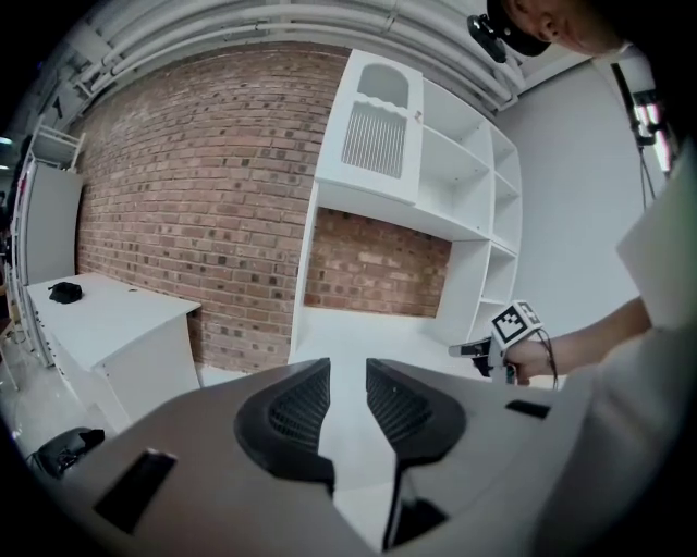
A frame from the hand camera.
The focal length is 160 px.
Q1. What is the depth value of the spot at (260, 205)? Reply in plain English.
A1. Along the camera's viewing axis, the spot at (260, 205) is 66.4cm out.

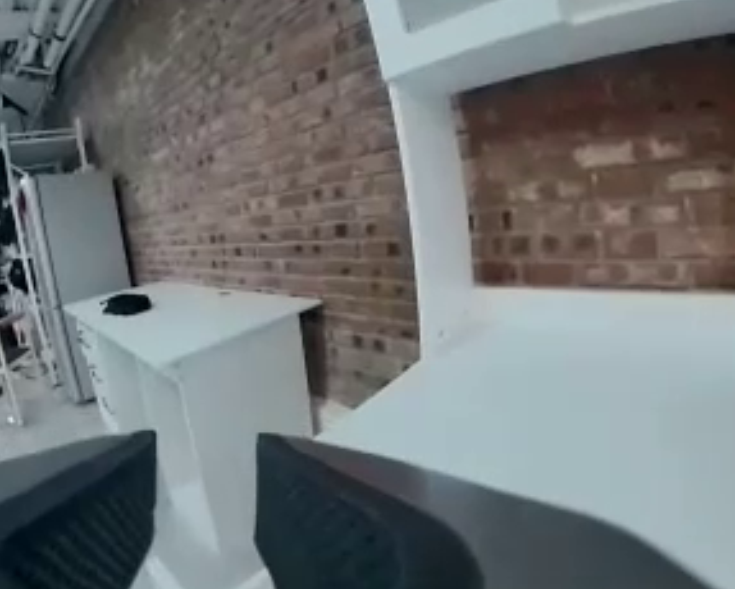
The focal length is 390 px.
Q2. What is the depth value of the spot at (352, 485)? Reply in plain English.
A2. Along the camera's viewing axis, the spot at (352, 485) is 8.8cm out.

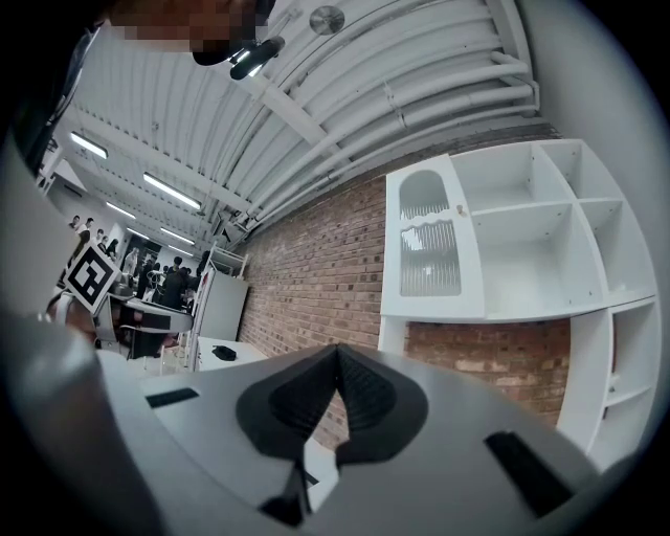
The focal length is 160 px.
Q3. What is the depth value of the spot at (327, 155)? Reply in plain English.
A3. Along the camera's viewing axis, the spot at (327, 155) is 141.0cm out.

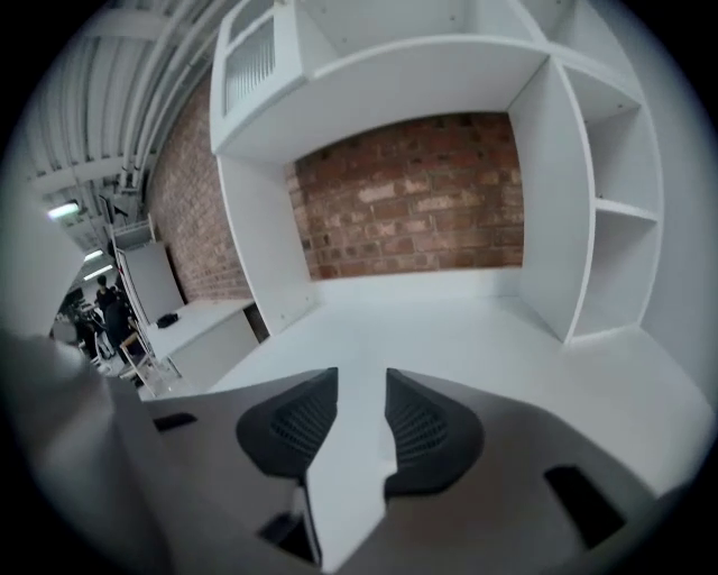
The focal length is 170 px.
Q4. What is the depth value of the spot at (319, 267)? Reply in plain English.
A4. Along the camera's viewing axis, the spot at (319, 267) is 68.9cm out.

